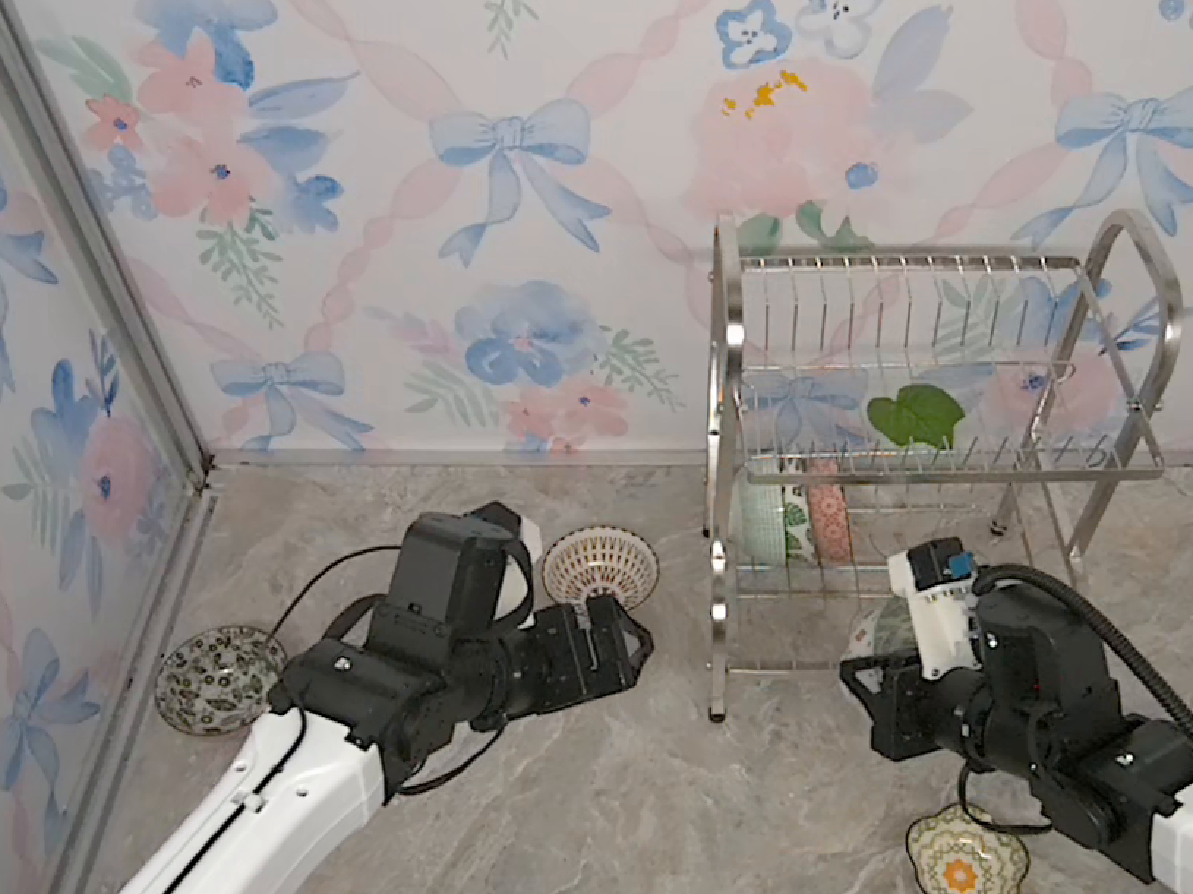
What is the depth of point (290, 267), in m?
1.081
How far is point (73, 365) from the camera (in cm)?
103.2
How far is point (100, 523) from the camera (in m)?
1.082
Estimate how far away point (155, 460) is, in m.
1.212
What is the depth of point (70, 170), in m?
0.971
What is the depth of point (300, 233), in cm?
105.2
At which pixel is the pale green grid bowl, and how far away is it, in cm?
(757, 504), 101.8 cm
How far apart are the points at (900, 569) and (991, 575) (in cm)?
7.4
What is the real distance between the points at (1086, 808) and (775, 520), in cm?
46.5
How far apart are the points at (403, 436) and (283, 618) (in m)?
0.620
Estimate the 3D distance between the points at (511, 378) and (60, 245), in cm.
44.1
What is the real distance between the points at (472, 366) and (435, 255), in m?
0.139
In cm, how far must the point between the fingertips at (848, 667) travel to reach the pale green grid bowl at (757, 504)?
23.2
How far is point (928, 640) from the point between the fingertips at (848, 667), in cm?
10.6
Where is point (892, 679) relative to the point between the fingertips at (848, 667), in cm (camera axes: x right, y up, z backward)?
1.0, 0.2, 11.0
